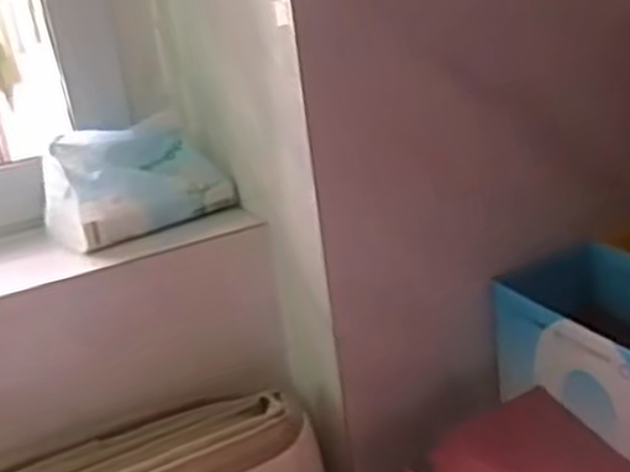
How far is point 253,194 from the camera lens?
0.696 meters

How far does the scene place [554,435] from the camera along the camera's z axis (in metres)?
0.628

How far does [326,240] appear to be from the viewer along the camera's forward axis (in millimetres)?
619

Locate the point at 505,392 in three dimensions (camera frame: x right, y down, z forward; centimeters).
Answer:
(15.9, 13.0, 70.9)

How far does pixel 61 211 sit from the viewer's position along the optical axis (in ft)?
2.214

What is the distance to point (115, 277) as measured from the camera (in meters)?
0.967

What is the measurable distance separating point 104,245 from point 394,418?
0.257 m

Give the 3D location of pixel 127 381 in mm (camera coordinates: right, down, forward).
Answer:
(-158, 124, 761)

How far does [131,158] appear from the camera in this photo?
27.36 inches

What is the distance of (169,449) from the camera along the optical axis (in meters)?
0.622

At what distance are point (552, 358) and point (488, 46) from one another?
24.6cm

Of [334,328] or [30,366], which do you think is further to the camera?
[30,366]

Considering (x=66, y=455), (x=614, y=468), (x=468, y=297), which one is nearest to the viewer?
(x=614, y=468)

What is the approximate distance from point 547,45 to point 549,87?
0.035 meters

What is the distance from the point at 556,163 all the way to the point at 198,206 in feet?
0.985

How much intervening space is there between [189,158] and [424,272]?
20.8 cm

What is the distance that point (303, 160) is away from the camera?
1.979ft

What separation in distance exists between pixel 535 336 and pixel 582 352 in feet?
0.175

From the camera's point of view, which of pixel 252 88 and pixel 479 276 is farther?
pixel 479 276

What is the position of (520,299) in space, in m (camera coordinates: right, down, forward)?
(0.157, 0.049, 0.653)

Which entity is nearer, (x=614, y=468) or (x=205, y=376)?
(x=614, y=468)

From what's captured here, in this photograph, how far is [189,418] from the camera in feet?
2.142

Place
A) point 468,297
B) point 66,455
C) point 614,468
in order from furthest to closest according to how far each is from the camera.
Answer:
point 468,297 > point 66,455 > point 614,468
